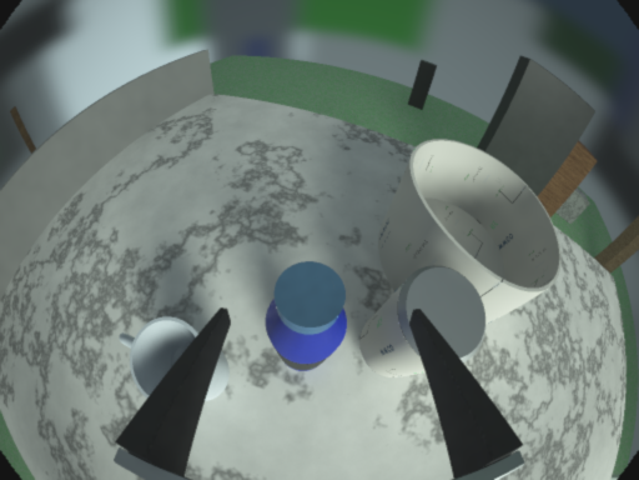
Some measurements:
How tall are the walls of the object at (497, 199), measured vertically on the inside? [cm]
10.9
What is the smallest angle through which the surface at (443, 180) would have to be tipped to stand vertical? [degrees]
0
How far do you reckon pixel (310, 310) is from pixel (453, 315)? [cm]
10.4
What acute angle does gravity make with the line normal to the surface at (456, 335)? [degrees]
0
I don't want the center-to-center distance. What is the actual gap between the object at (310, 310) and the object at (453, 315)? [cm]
3.3
